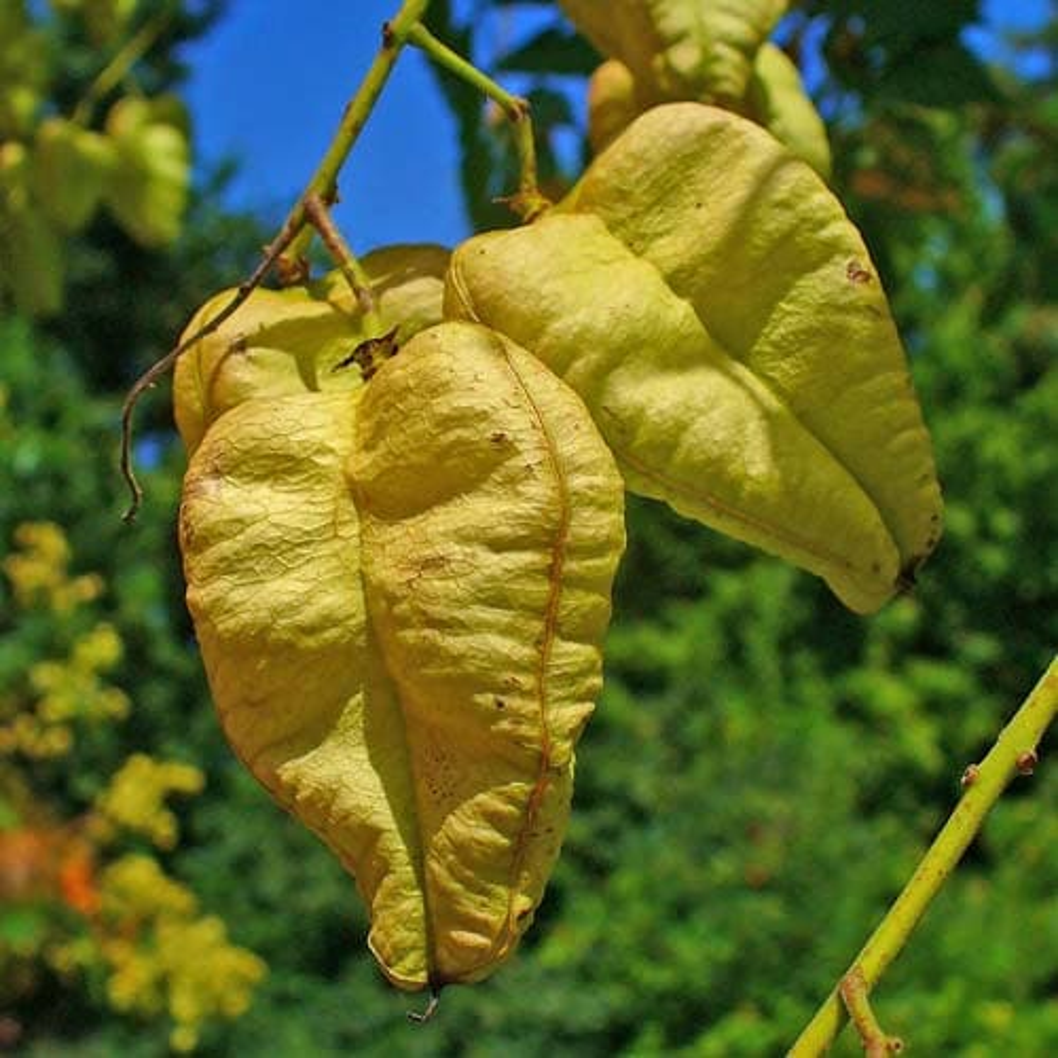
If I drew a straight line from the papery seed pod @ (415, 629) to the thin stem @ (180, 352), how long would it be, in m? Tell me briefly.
Just about 0.035 metres.
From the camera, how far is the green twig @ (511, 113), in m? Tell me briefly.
About 0.217 metres.
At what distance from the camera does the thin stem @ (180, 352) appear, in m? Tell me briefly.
Approximately 0.202 metres.
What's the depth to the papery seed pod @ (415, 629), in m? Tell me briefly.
Close to 0.180 metres.
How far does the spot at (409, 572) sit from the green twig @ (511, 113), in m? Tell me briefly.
About 0.051 metres apart.
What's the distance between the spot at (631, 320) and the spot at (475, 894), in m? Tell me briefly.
Looks like 0.043 metres.
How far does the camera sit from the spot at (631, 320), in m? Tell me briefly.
About 0.193 metres.
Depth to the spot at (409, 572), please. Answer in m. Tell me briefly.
Around 0.181 metres.
